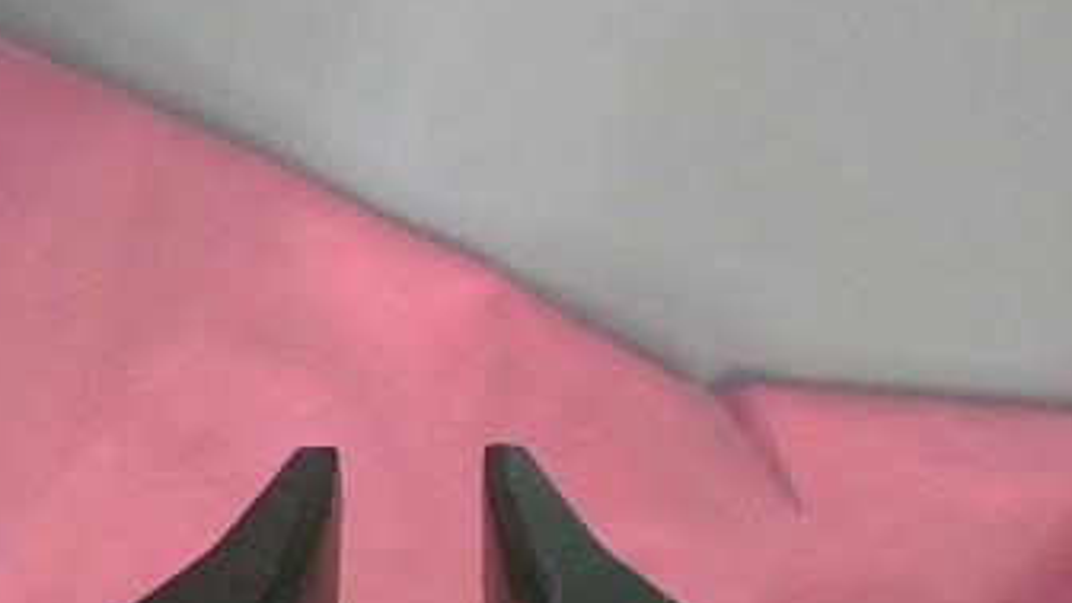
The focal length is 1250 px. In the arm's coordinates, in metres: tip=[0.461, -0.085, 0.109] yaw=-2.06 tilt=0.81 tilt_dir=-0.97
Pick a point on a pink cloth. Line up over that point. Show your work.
Pink cloth: at (183, 355)
Where the gripper would land: (186, 342)
Error right in the picture ≈ 0.000 m
Error up in the picture ≈ -0.002 m
Picture right, in the arm's axes = (cos(yaw), sin(yaw)) = (cos(-2.06), sin(-2.06)) = (-0.470, -0.883)
Picture up, in the arm's axes = (-sin(yaw), cos(yaw)) = (0.883, -0.470)
Move = error right × picture right + error up × picture up = 0.000 × (-0.470, -0.883) + (-0.002) × (0.883, -0.470) = (-0.002, 0.001) m
Target = tip + move = (0.461, -0.085) + (-0.002, 0.001) = (0.459, -0.084) m
Distance to move = √((-0.002)² + 0.001²) = 0.002 m
Lined up before moving (within 0.02 m)? 0.002 < 0.02, so yes
